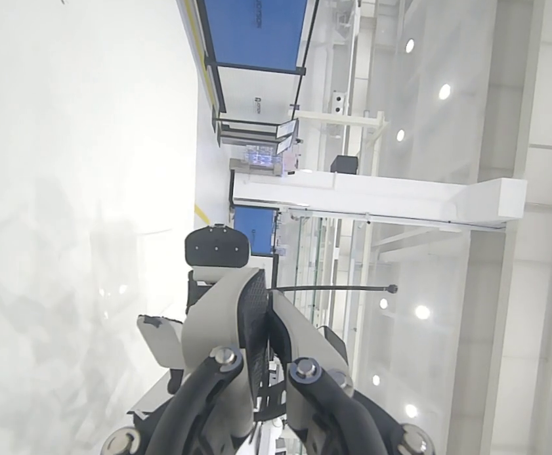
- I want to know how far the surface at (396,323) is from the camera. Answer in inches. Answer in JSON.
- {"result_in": 194.3}
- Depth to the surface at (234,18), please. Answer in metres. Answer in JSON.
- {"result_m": 2.598}
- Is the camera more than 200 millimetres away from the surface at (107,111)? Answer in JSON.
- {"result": true}
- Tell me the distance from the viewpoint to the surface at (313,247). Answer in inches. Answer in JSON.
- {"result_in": 231.3}
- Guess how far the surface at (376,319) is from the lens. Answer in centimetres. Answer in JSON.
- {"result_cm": 534.1}
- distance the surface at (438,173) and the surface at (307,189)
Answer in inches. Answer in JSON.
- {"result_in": 75.4}
